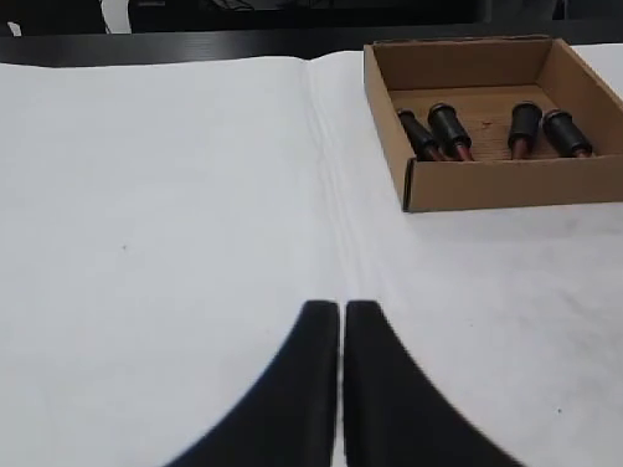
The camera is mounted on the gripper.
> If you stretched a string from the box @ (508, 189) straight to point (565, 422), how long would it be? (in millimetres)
The distance is about 143 millimetres.
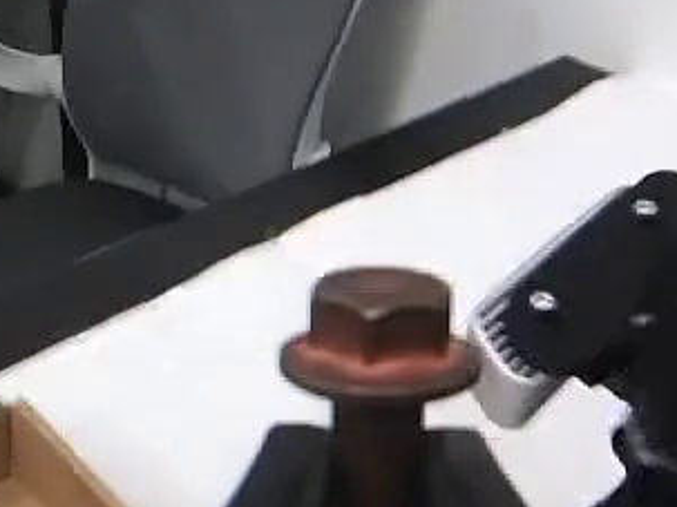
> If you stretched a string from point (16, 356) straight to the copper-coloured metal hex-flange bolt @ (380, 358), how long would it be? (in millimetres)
The distance is about 520 millimetres.
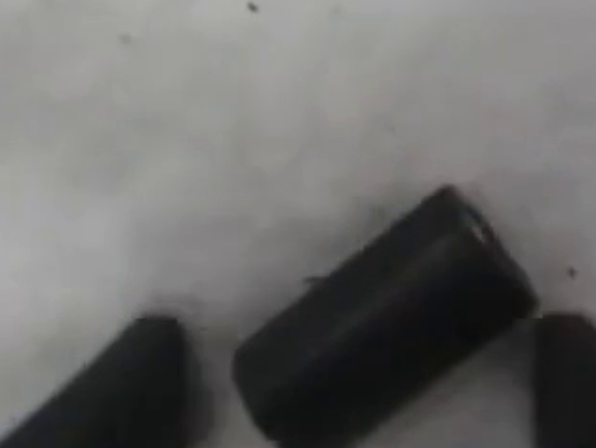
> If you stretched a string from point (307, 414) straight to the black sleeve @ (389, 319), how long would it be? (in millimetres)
The distance is about 15 millimetres.
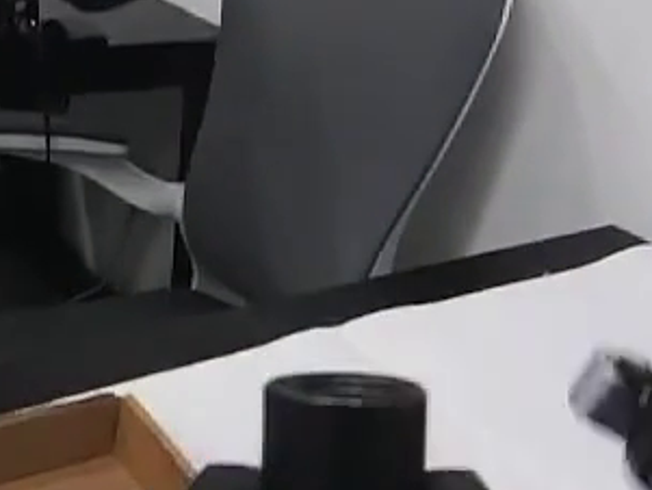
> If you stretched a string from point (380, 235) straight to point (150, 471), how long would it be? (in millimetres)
The distance is about 568 millimetres.
